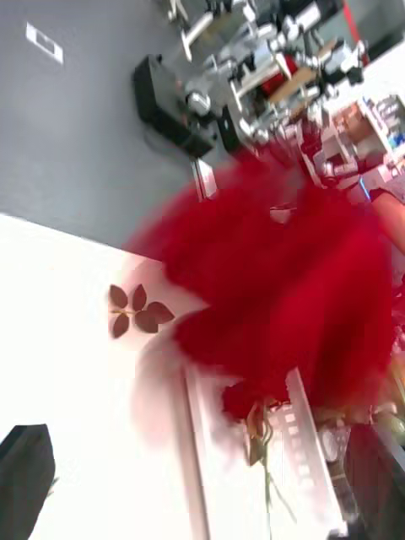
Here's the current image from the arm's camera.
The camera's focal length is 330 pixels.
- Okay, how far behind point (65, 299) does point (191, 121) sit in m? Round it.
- Approximately 2.15 meters.
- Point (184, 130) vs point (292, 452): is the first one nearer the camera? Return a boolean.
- false
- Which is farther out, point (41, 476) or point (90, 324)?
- My answer is point (90, 324).
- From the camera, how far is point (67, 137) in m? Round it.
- About 1.78 meters from the camera.
